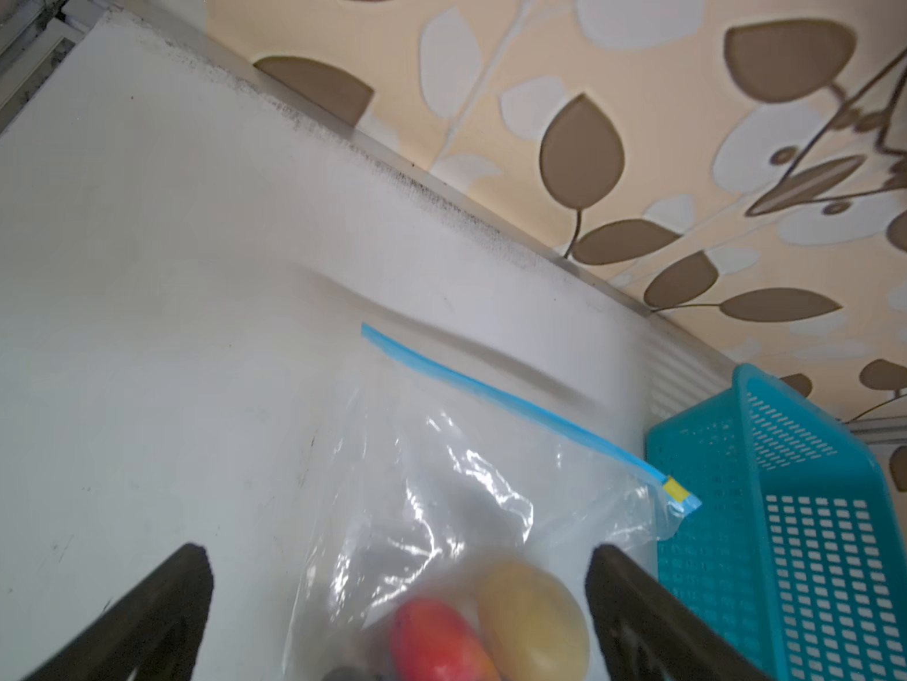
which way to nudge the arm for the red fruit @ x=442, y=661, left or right Looks like right.
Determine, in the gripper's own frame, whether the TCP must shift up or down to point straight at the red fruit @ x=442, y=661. Move down.
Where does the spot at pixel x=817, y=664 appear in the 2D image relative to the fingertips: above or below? The spot at pixel x=817, y=664 appears below the fingertips in the 2D image.
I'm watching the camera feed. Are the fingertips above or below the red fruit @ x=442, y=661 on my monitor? The fingertips appear above the red fruit @ x=442, y=661 in the shot.
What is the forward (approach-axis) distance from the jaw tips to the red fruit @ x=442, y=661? 2.0 in forward.
